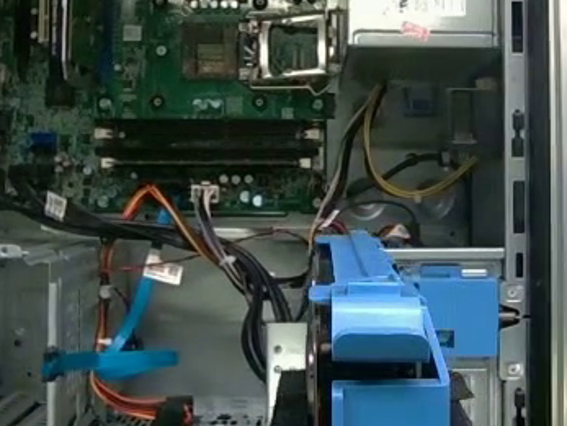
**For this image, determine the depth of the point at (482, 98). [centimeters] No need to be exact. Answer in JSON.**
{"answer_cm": 33}

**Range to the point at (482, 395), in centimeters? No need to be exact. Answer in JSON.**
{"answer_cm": 33}

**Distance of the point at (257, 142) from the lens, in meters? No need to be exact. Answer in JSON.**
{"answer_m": 0.47}

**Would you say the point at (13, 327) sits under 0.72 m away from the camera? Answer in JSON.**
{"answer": true}

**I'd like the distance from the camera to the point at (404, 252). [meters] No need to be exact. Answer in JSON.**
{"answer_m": 0.33}

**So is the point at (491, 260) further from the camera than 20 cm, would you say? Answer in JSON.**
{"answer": true}

